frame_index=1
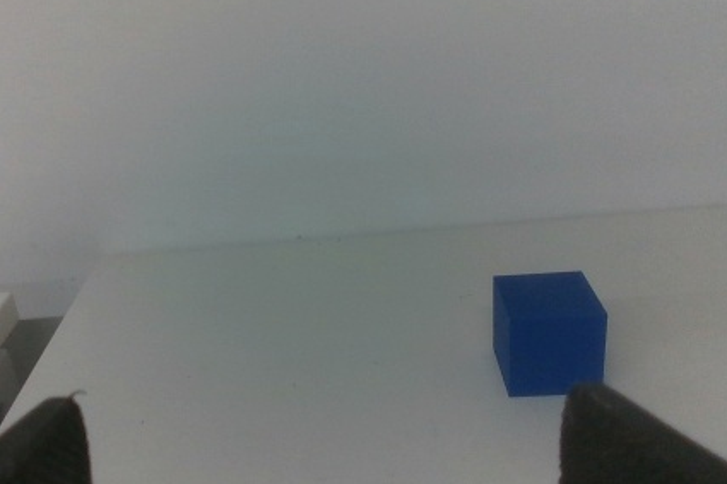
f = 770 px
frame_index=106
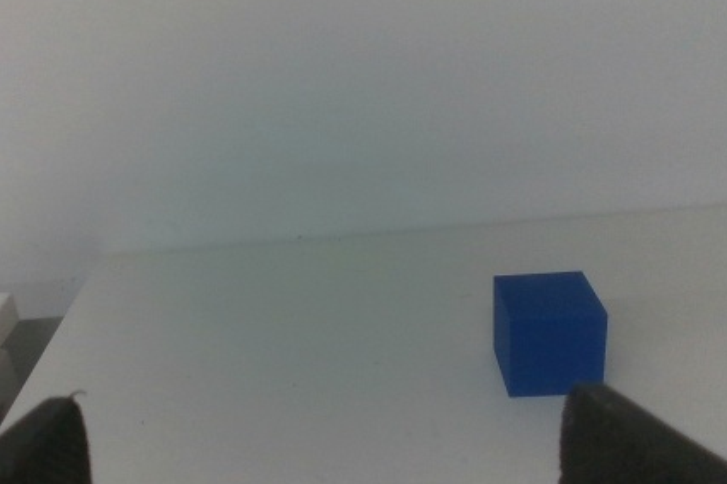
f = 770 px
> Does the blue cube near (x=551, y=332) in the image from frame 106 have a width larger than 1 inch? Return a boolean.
true
